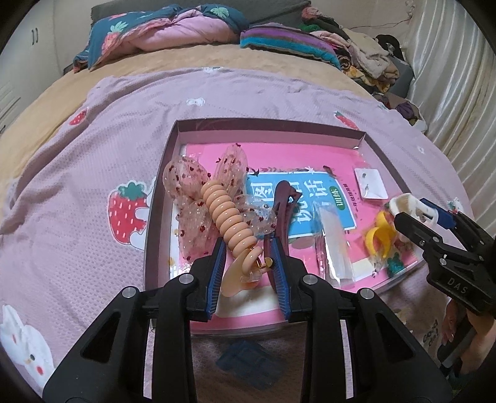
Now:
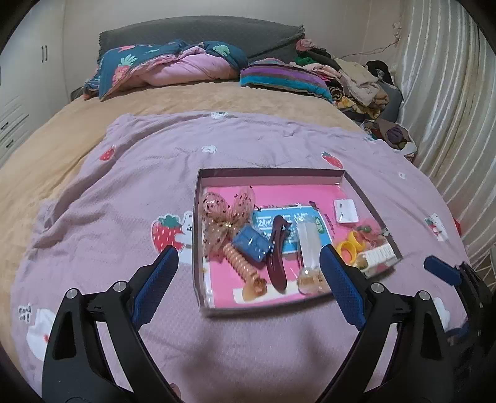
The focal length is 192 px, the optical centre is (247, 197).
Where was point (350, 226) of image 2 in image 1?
[378, 204]
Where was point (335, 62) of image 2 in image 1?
[343, 31]
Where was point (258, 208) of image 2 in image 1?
[254, 171]
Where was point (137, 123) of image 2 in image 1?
[118, 83]
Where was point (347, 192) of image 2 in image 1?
[369, 160]
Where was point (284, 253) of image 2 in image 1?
[290, 237]
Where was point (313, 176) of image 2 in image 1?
[327, 135]
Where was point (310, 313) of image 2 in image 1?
hidden
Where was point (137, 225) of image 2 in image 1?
[94, 198]
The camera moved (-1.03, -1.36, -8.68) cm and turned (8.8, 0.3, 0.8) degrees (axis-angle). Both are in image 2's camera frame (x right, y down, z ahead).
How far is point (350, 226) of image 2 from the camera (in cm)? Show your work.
Same point in image 1: (378, 204)
Lens distortion: too large to triangulate
Depth by eye ≈ 29.4 cm
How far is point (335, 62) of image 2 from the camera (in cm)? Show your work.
Same point in image 1: (343, 31)
Lens distortion: too large to triangulate
Depth by eye ≈ 137.4 cm
